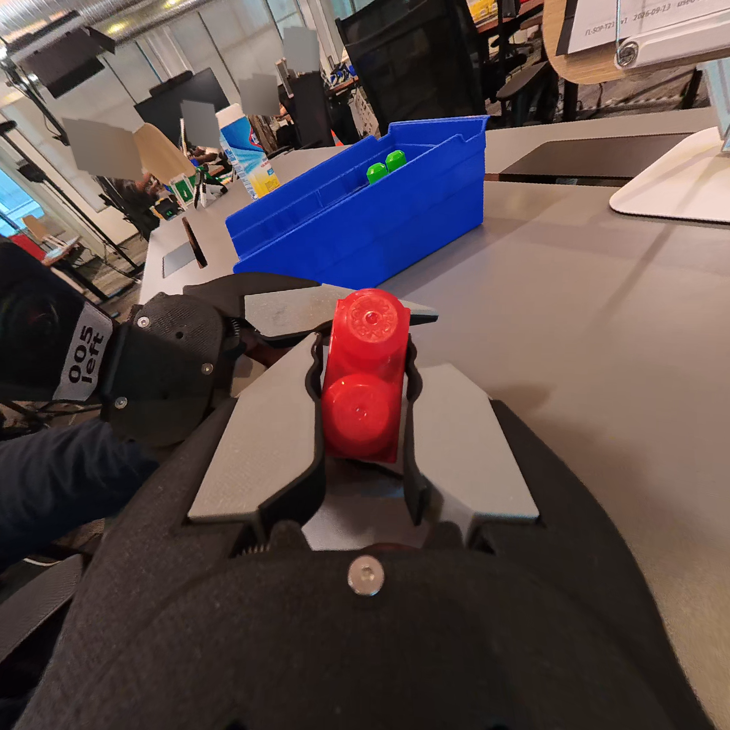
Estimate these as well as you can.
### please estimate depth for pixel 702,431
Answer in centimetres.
~15 centimetres

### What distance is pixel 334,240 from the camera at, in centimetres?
~30 centimetres

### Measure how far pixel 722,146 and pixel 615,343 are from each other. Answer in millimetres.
~252 millimetres

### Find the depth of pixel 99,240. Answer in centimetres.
~474 centimetres

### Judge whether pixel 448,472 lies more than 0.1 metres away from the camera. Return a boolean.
false

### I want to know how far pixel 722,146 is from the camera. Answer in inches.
~11 inches

